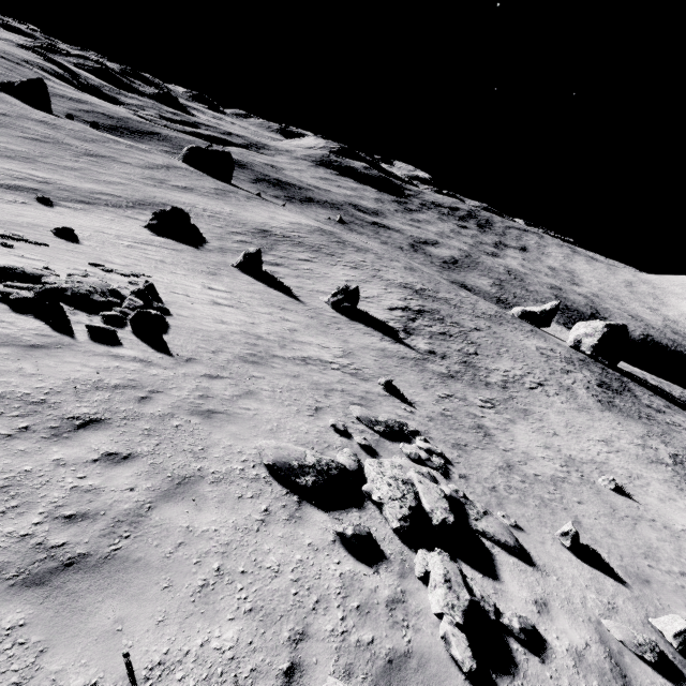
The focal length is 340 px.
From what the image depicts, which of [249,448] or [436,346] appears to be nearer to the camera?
[249,448]

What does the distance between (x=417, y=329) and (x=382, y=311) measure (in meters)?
3.65

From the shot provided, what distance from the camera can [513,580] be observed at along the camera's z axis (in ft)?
22.9

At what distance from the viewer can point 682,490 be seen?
18734 mm

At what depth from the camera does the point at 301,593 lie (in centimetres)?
478

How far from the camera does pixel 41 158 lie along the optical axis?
44812 millimetres

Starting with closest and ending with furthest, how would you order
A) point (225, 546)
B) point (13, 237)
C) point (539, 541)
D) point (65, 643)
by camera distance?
1. point (65, 643)
2. point (225, 546)
3. point (539, 541)
4. point (13, 237)

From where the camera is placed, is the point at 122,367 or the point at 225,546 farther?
the point at 122,367

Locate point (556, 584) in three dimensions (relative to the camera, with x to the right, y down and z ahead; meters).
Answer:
(4.65, 5.26, 7.46)

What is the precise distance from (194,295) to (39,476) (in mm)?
14362

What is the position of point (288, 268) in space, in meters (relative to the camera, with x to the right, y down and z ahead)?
(-5.48, -7.55, 34.75)

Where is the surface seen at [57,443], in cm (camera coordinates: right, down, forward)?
(-459, 161, 551)

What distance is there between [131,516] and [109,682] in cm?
192

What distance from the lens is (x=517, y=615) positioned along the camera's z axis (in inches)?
229

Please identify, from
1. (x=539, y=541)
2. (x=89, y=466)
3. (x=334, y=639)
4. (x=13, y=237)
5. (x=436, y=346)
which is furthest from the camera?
(x=436, y=346)

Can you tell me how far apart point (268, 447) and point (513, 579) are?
5713mm

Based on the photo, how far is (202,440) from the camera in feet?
23.1

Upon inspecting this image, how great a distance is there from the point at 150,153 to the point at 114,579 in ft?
300

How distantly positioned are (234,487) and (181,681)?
9.29 ft

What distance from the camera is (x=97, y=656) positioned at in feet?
11.2

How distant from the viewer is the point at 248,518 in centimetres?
562

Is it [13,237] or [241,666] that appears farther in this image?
[13,237]

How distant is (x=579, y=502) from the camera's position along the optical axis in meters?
12.7
